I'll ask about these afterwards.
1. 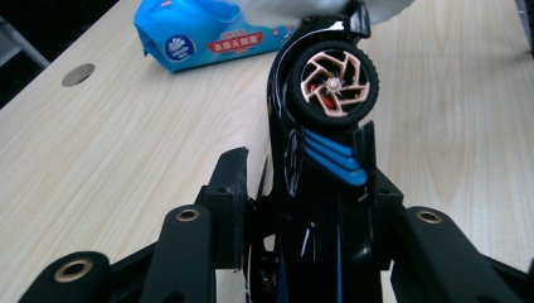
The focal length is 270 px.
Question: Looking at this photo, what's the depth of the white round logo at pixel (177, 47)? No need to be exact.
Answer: Roughly 29 centimetres

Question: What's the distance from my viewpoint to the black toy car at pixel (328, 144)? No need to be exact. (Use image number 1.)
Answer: Roughly 8 centimetres

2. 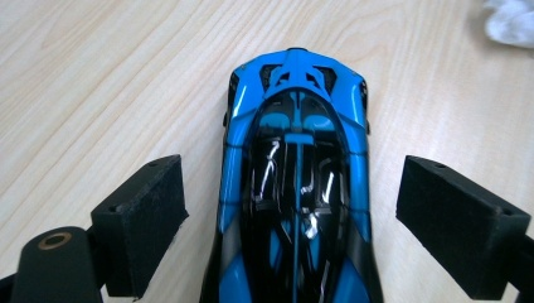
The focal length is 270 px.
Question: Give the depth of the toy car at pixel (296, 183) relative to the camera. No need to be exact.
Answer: Roughly 10 centimetres

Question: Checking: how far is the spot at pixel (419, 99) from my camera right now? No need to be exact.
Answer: Roughly 15 centimetres

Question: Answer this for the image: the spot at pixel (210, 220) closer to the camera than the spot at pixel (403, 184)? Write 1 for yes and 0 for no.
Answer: 0

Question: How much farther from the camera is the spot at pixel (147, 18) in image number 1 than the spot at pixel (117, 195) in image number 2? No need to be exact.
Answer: 21 centimetres

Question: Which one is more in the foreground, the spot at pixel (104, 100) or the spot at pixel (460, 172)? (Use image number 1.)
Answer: The spot at pixel (460, 172)

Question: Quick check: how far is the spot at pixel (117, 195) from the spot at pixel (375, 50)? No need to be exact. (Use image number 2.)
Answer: Roughly 16 centimetres

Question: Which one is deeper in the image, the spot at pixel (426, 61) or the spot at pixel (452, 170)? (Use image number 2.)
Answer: The spot at pixel (426, 61)

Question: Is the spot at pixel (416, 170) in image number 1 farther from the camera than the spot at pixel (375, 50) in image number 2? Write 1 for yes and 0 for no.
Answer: 1

